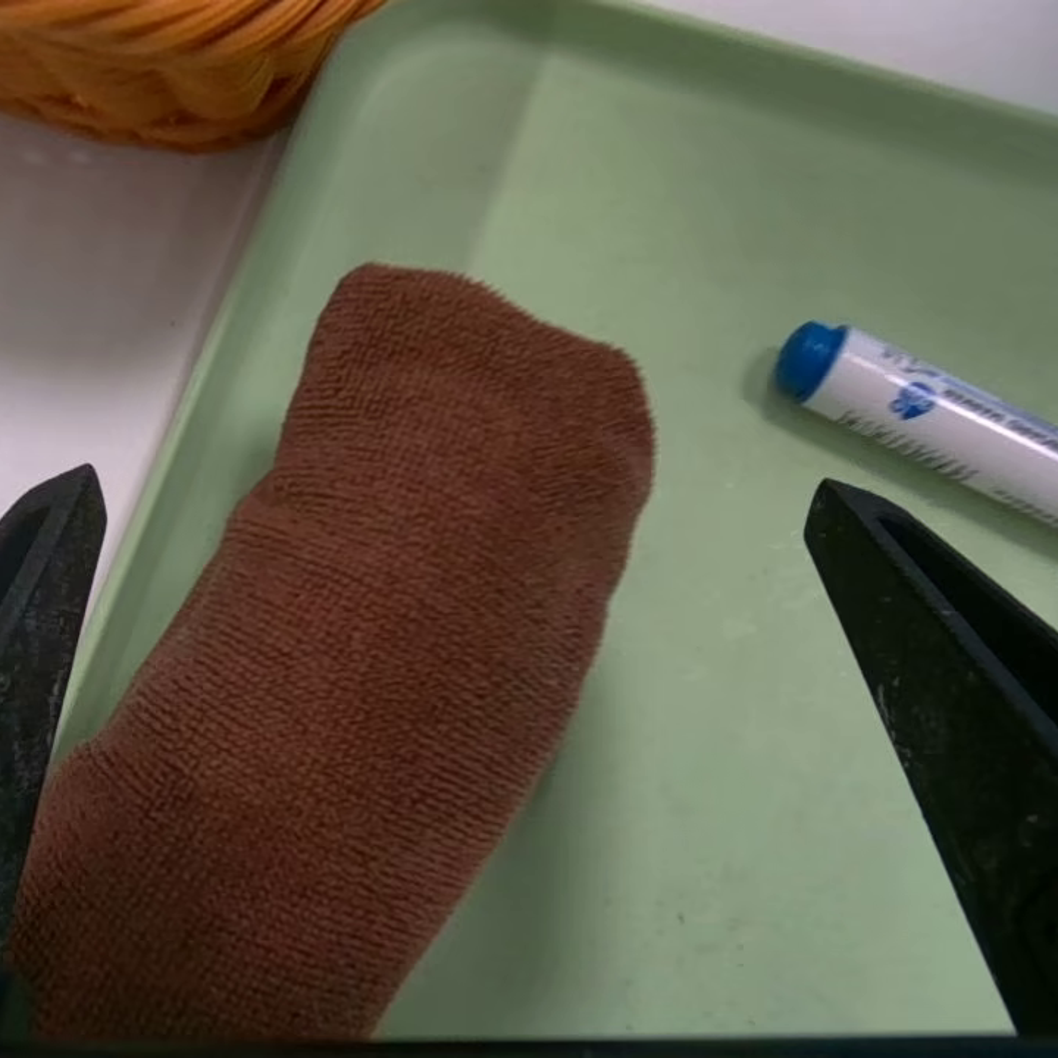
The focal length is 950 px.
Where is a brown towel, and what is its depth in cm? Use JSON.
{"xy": [282, 805], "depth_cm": 11.5}
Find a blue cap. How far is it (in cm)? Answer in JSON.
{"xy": [811, 347], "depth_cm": 17.7}
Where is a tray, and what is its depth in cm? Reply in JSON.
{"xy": [701, 185], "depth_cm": 20.2}
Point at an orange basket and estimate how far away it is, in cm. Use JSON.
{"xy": [146, 90], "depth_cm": 17.5}
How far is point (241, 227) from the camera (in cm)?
20.5
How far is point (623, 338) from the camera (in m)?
0.195
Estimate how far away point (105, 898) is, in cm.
11.3
